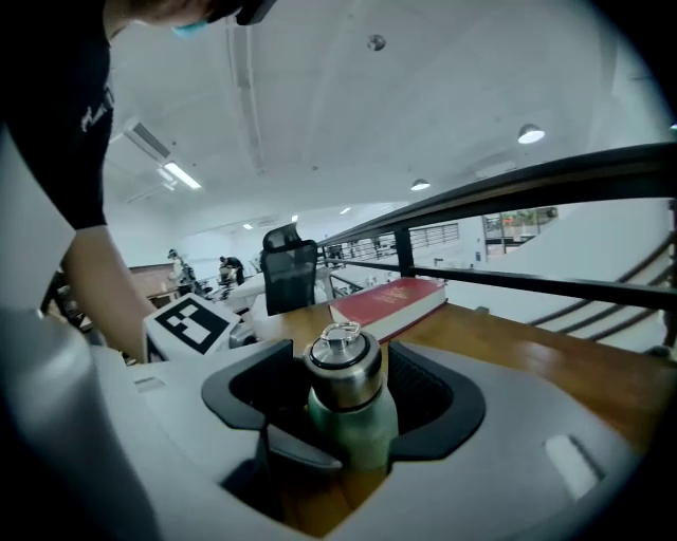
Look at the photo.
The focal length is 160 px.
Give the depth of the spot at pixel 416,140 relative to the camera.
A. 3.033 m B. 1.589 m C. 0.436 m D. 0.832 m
A
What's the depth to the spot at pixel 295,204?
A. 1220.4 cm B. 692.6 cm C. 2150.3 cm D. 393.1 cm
D
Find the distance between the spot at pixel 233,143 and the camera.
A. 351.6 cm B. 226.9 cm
B
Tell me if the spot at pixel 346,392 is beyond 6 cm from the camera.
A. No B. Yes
B
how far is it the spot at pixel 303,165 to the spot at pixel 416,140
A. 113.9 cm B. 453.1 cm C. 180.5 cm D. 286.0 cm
D
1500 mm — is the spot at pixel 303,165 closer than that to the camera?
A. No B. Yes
A
